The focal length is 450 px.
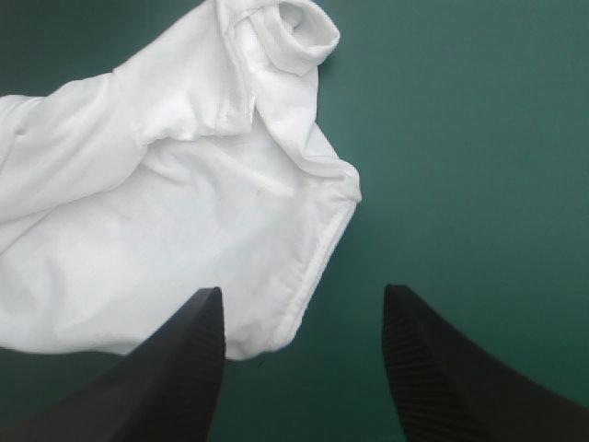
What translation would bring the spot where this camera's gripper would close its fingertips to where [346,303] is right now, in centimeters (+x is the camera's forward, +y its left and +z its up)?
(15.3, -3.1, -3.1)

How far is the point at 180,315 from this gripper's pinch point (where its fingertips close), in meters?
0.03

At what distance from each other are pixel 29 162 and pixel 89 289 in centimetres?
8.1

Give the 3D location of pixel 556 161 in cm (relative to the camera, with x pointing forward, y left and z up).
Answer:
(27.2, -15.5, 2.3)

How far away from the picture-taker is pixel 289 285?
0.25 m

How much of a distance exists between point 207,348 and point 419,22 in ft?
0.79

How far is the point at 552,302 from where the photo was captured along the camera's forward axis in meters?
0.27

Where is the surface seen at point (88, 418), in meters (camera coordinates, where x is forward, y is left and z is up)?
(0.066, 0.029, -0.031)

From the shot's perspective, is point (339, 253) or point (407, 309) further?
point (339, 253)

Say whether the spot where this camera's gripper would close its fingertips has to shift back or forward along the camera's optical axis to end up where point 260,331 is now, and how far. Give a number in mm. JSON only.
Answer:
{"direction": "forward", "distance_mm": 145}

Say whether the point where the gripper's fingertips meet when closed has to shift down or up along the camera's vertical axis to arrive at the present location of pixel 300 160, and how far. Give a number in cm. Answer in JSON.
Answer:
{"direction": "up", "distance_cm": 5.5}

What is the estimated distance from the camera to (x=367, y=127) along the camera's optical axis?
0.27 meters

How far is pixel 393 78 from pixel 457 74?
1.50 inches

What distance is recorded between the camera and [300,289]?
0.800 ft

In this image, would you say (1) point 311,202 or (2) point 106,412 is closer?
(2) point 106,412

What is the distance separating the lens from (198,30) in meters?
0.26

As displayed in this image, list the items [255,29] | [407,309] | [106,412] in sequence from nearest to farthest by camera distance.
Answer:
1. [106,412]
2. [407,309]
3. [255,29]

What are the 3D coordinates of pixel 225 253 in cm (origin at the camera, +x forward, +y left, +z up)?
(27.6, 4.1, -3.3)

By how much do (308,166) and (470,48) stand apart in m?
0.12

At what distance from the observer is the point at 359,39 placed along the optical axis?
0.901 ft

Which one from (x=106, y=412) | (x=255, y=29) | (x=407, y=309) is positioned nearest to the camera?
(x=106, y=412)

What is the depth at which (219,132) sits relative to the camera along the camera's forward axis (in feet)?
0.85

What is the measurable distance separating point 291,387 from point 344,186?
127 millimetres

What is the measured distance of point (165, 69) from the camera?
0.875 ft

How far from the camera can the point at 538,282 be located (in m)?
0.27
